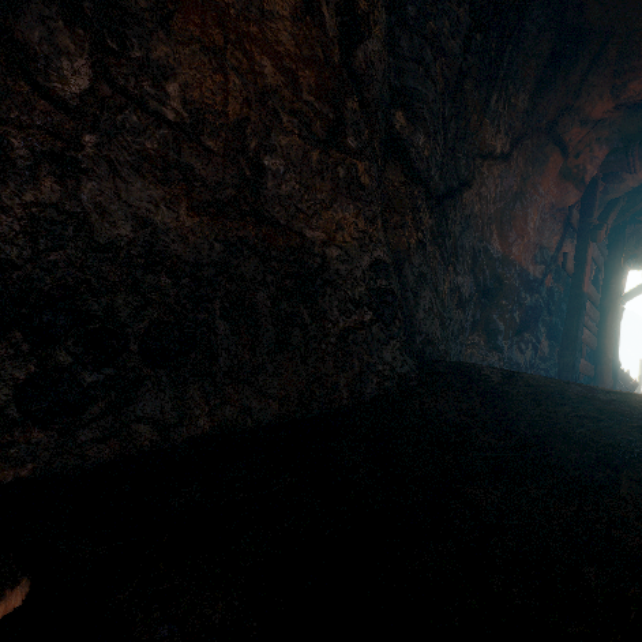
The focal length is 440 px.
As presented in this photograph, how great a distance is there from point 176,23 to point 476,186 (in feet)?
11.2

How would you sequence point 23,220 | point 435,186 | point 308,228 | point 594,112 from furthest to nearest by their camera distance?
1. point 594,112
2. point 435,186
3. point 308,228
4. point 23,220

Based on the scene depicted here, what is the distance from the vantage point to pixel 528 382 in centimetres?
242

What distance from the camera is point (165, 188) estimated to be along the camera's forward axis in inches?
81.3

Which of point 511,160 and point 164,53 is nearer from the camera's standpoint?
point 164,53

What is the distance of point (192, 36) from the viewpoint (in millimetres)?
2028

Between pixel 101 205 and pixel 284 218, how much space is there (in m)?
0.82

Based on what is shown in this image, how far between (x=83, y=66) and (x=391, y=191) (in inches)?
79.6

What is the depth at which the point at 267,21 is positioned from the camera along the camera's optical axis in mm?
2205

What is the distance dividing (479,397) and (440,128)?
97.4 inches

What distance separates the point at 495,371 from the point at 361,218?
4.04 ft

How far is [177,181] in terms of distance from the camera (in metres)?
2.09

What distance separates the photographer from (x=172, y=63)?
2.02 meters

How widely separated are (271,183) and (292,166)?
170 millimetres

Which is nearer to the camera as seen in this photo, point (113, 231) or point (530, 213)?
point (113, 231)

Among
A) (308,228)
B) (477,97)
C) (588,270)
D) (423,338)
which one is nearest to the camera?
(308,228)

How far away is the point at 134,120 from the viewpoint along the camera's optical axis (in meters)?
1.98

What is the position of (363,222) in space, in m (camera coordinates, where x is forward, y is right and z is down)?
(2.55, 0.26, -0.59)

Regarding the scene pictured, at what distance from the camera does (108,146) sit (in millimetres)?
1943

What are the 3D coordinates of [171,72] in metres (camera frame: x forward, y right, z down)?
(2.02, -0.68, -1.15)

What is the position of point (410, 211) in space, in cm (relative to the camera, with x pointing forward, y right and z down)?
(326, 70, -85)

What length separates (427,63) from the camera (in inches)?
131

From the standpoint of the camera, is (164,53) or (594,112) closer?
(164,53)
